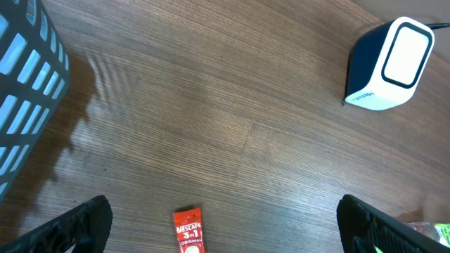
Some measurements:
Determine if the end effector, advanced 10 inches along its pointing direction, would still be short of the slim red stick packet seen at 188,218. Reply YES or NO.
NO
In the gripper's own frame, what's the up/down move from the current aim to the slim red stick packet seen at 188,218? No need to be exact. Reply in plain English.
Estimate: 6 inches down.
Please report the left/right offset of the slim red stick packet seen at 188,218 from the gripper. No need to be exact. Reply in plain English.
Probably 2 inches to the left.
